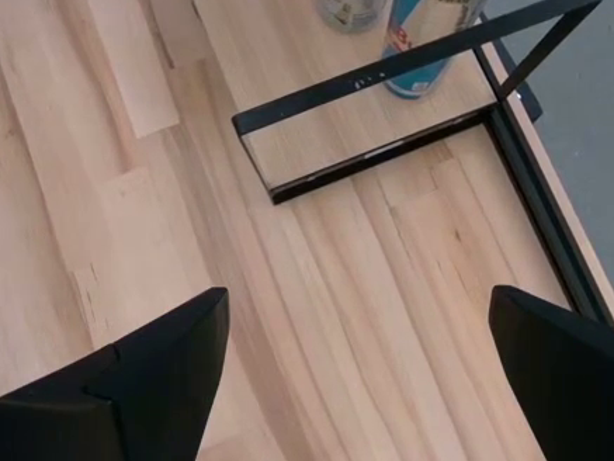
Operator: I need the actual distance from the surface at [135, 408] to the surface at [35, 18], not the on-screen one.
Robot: 19.0 in.
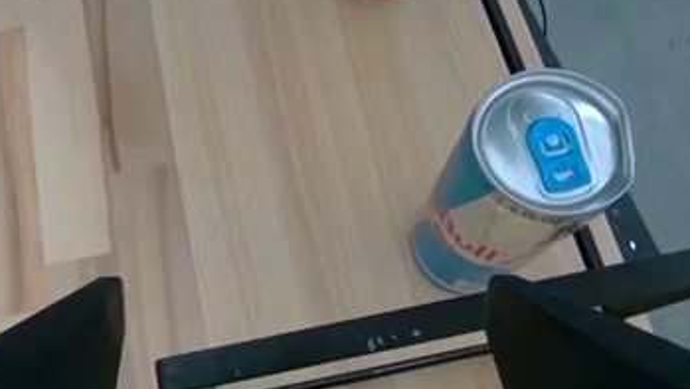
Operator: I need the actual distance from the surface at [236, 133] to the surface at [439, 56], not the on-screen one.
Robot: 5.0 in.
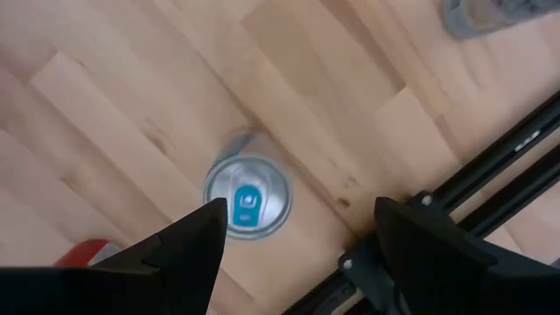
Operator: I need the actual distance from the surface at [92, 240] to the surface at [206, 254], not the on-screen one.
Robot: 10.9 in.
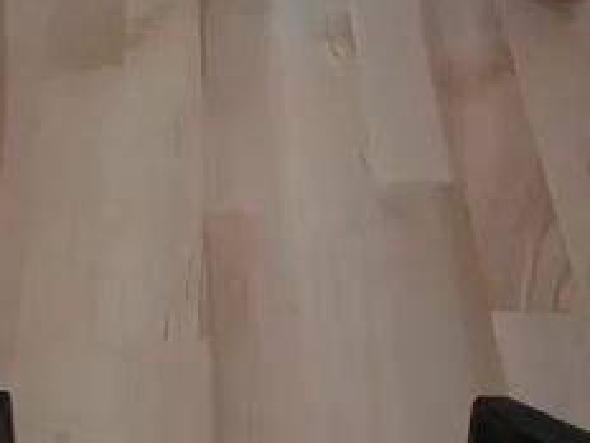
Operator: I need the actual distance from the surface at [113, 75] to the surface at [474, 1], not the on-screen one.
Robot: 9.1 in.
